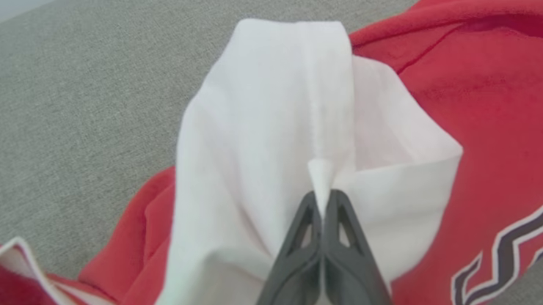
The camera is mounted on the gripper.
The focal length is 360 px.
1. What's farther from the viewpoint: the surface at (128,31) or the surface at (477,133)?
In this photo, of the surface at (128,31) and the surface at (477,133), the more distant one is the surface at (128,31).
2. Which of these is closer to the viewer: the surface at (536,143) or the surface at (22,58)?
Depth-wise, of the surface at (536,143) and the surface at (22,58), the nearer is the surface at (536,143).
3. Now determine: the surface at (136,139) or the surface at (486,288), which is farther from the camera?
Ranking the surface at (136,139) and the surface at (486,288) by depth, the farther comes out as the surface at (136,139).
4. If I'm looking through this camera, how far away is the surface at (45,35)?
Along the camera's viewing axis, the surface at (45,35) is 10.8 inches out.
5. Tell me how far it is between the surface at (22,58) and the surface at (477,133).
Taking depth into account, the surface at (22,58) and the surface at (477,133) are 11.1 inches apart.
